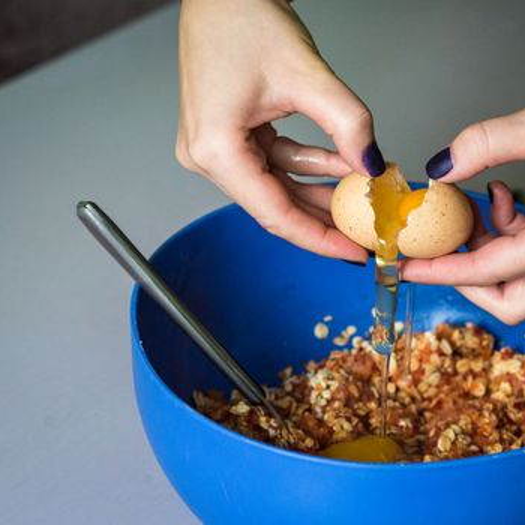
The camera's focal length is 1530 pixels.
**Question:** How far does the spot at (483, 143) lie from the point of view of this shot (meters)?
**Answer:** ~0.646 meters

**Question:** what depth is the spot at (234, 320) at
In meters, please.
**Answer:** ~0.772 meters

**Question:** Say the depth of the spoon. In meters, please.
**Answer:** ~0.662 meters

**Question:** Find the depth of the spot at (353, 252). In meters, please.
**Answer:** ~0.722 meters

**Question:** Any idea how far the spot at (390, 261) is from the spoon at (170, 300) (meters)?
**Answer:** ~0.104 meters

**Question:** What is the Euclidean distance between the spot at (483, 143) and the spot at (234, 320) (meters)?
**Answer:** ~0.189 meters

